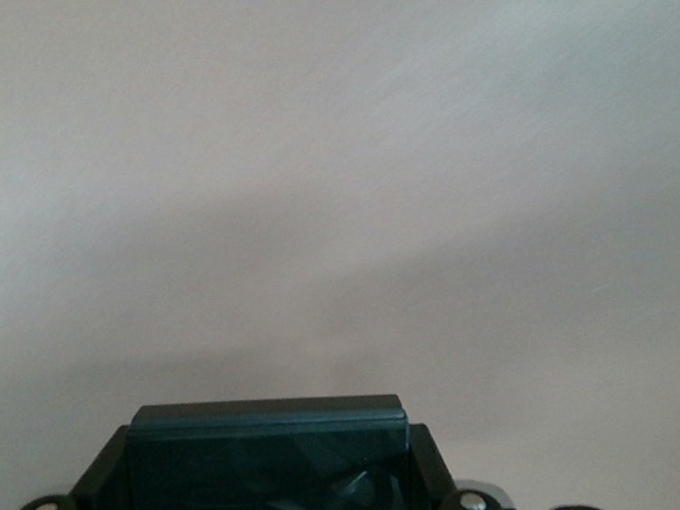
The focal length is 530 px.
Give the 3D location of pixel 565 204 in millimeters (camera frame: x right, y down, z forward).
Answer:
(101, -23, 241)

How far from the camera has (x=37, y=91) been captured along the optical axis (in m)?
0.219

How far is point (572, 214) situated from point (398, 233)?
3.10 inches

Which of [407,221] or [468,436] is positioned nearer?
[407,221]

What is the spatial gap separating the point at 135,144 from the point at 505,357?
0.196m

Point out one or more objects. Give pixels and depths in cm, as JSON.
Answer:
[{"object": "black phone", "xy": [265, 482], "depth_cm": 12.6}]

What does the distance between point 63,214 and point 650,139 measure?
26.4cm

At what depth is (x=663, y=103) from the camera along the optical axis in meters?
0.235

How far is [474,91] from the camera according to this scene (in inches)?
9.04

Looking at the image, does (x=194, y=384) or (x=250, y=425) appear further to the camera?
(x=194, y=384)

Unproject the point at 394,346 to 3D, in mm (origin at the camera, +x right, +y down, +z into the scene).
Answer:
(25, 43, 249)

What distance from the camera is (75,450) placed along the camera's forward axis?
0.250 m

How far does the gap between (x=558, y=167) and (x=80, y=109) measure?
21.2 cm

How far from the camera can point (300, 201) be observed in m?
0.234

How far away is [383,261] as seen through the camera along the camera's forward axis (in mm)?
241

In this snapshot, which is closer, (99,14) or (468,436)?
(99,14)

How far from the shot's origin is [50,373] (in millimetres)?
242

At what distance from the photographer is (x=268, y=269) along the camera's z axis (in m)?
0.239
